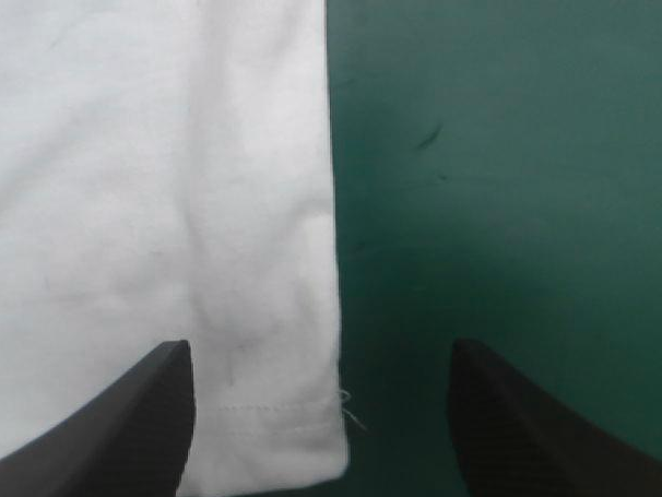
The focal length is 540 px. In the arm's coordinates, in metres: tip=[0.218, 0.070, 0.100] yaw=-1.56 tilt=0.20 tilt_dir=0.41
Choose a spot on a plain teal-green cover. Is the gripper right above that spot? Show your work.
Plain teal-green cover: at (498, 122)
Where the gripper would land: (321, 351)
Offset right in the image ≈ 0.041 m
Offset up in the image ≈ 0.059 m
Image right, in the arm's axes = (cos(yaw), sin(yaw)) = (cos(-1.56), sin(-1.56)) = (0.011, -1.000)
Image up, in the arm's axes = (-sin(yaw), cos(yaw)) = (1.000, 0.011)
Move = offset right × image right + offset up × image up = 0.041 × (0.011, -1.000) + 0.059 × (1.000, 0.011) = (0.059, -0.040) m
New position = tip + move = (0.218, 0.070) + (0.059, -0.040) = (0.277, 0.030) m
Distance to move = √(0.059² + (-0.040)²) = 0.071 m
Lined up (within 0.02 m)? 0.071 ≥ 0.02, so no
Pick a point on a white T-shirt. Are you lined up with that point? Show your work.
White T-shirt: at (149, 204)
Where the gripper would land: (321, 351)
Offset right in the image ≈ -0.044 m
Offset up in the image ≈ 0.036 m
Image right, in the arm's axes = (cos(yaw), sin(yaw)) = (cos(-1.56), sin(-1.56)) = (0.011, -1.000)
Image up, in the arm's axes = (-sin(yaw), cos(yaw)) = (1.000, 0.011)
Move = offset right × image right + offset up × image up = -0.044 × (0.011, -1.000) + 0.036 × (1.000, 0.011) = (0.036, 0.044) m
New position = tip + move = (0.218, 0.070) + (0.036, 0.044) = (0.254, 0.114) m
Distance to move = √(0.036² + 0.044²) = 0.057 m
Lined up (within 0.02 m)? 0.057 ≥ 0.02, so no
